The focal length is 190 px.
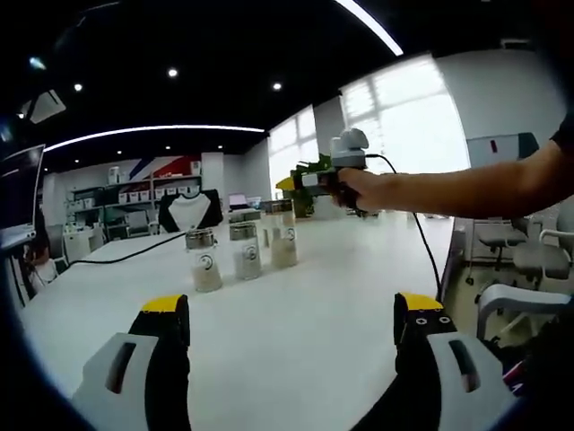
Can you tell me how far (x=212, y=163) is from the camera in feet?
16.158

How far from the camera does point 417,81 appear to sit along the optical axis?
5.166ft

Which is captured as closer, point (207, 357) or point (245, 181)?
point (207, 357)

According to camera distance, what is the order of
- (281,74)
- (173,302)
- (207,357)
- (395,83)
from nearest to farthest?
(173,302) < (207,357) < (395,83) < (281,74)

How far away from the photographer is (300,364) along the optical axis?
108 millimetres

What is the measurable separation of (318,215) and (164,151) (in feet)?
17.445

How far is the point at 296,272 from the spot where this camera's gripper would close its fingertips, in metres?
0.185

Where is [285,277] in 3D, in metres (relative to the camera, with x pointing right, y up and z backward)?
(-0.011, -0.099, -0.289)

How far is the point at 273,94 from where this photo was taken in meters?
3.096

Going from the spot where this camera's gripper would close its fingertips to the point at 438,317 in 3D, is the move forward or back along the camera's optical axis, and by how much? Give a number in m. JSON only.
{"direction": "back", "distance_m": 0.064}

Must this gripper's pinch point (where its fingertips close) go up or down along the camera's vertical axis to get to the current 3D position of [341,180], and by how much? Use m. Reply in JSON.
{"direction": "up", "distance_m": 0.111}

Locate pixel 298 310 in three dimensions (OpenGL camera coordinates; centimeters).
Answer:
(0.6, -10.5, -18.9)

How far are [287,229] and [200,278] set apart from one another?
16.6 centimetres

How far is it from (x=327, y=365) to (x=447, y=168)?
2385 mm

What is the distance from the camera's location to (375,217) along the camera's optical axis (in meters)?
0.884

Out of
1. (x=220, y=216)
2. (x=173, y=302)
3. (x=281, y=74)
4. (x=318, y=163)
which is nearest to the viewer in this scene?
(x=173, y=302)

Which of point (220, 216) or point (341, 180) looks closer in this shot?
point (341, 180)

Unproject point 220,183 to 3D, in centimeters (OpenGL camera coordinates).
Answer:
(-205.6, 87.3, -501.4)

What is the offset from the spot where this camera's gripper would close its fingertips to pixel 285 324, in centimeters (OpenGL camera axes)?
(-0.5, -5.8, -3.9)

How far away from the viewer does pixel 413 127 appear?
5.976 feet

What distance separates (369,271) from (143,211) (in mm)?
4721

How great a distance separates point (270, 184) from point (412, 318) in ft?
15.103

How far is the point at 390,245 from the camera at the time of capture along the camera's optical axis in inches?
15.15

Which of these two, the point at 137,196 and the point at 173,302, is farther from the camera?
the point at 137,196

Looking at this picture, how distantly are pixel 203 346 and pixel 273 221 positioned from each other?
23.3 cm

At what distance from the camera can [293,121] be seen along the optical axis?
364.3 cm

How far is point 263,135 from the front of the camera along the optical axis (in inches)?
180.08
